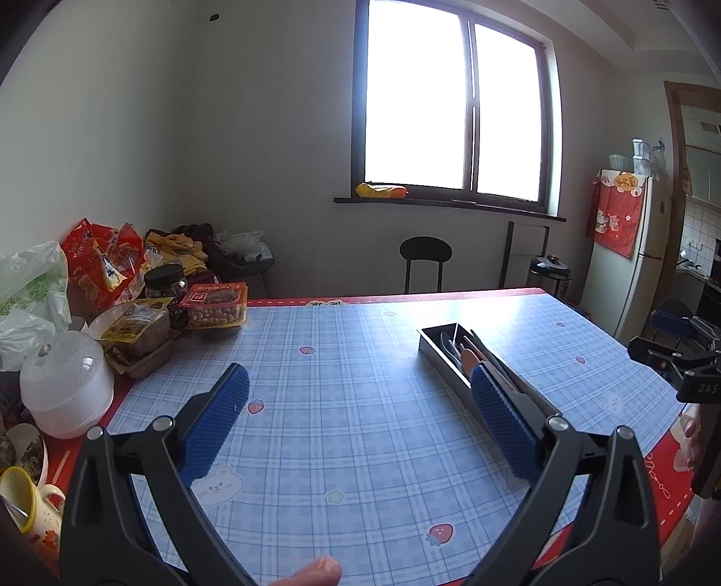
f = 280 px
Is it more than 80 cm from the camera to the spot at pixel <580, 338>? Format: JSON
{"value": false}
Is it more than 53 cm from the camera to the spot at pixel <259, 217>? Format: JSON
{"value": true}
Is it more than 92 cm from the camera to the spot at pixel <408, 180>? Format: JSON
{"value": true}
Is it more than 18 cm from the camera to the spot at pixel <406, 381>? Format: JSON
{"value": true}
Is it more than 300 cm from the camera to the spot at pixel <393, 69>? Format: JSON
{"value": false}
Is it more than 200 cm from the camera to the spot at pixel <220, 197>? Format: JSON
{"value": false}
